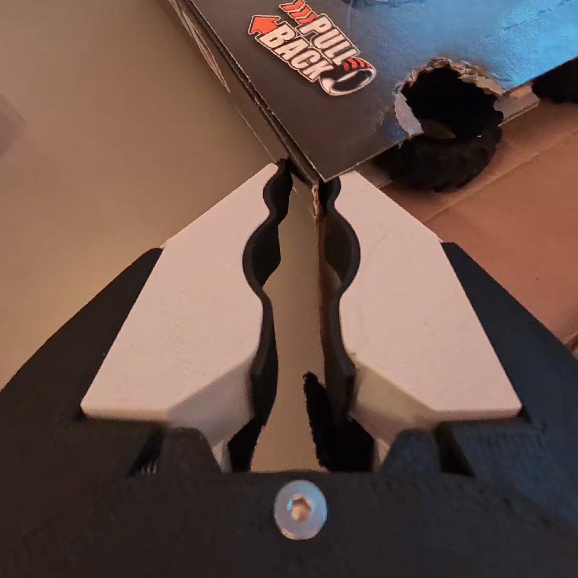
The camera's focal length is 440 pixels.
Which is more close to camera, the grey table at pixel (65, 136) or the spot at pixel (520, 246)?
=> spot at pixel (520, 246)
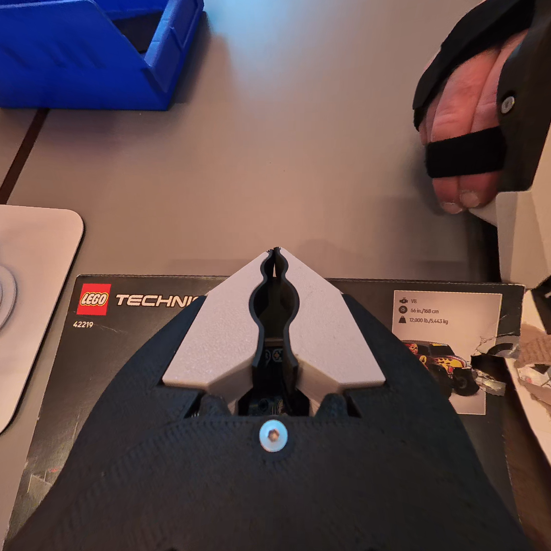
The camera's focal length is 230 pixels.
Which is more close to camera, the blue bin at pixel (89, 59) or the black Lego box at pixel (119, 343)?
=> black Lego box
